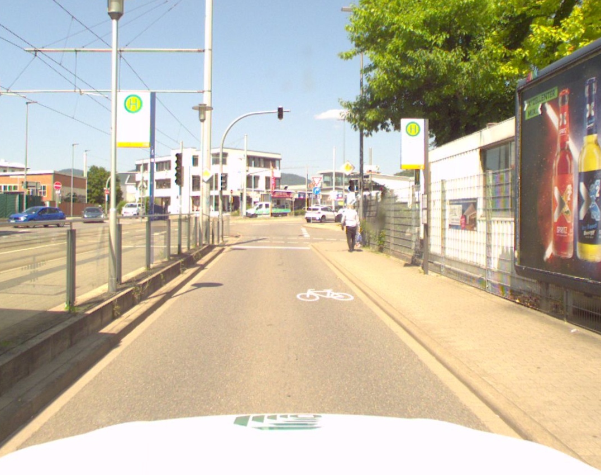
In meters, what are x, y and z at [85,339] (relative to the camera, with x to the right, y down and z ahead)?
(-2.40, 1.10, 5.94)

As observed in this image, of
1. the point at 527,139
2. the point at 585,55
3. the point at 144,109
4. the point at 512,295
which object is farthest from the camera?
the point at 144,109

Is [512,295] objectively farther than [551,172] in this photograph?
Yes

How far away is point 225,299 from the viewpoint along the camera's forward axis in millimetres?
9308

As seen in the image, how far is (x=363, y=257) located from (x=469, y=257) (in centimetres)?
603

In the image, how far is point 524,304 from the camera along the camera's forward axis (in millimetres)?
8198

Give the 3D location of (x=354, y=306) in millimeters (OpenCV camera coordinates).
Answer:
(817, 1052, 8631)

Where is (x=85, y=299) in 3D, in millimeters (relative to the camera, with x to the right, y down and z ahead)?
(-2786, 779, 6877)

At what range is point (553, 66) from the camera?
7152 millimetres

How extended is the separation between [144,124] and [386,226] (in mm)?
9352

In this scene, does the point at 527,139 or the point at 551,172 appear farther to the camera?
the point at 527,139

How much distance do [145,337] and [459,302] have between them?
15.4ft

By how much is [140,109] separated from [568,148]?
820 cm

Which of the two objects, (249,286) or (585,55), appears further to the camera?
(249,286)

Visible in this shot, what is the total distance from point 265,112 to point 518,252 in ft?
65.1

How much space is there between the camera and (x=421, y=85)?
16990mm

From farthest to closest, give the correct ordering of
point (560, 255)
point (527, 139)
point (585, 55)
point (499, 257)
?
point (499, 257) > point (527, 139) > point (560, 255) > point (585, 55)

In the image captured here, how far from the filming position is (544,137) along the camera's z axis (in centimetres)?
738

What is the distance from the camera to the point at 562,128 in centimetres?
696

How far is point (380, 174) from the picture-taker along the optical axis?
84.4 feet

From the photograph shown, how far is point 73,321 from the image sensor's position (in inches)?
225

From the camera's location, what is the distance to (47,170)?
65792 mm

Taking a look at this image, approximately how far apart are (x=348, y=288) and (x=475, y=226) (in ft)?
8.52
